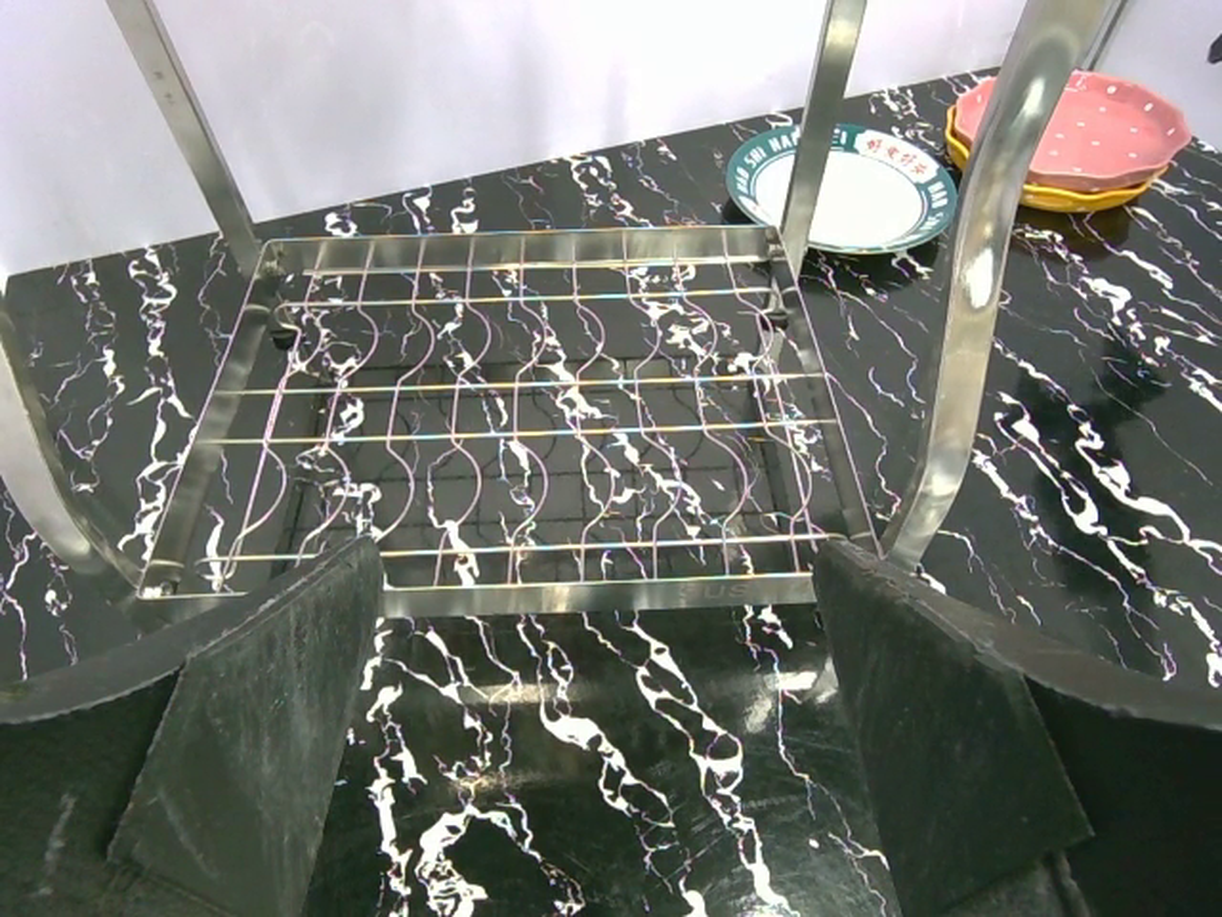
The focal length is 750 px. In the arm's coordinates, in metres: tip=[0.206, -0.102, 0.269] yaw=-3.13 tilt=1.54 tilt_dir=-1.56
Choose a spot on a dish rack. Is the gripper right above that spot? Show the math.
Dish rack: at (583, 419)
Where the gripper would land: (613, 847)
Gap right in the picture ≈ -0.023 m
Gap up in the picture ≈ 0.271 m
Picture right, in the arm's axes = (cos(yaw), sin(yaw)) = (cos(-3.13), sin(-3.13)) = (-1.000, -0.012)
Picture up, in the arm's axes = (-sin(yaw), cos(yaw)) = (0.012, -1.000)
Move = gap right × picture right + gap up × picture up = -0.023 × (-1.000, -0.012) + 0.271 × (0.012, -1.000) = (0.026, -0.271) m
Target = tip + move = (0.206, -0.102) + (0.026, -0.271) = (0.232, -0.373) m
Length of the move = √(0.026² + (-0.271)²) = 0.272 m
Lined up (within 0.02 m)? 0.272 ≥ 0.02, so no
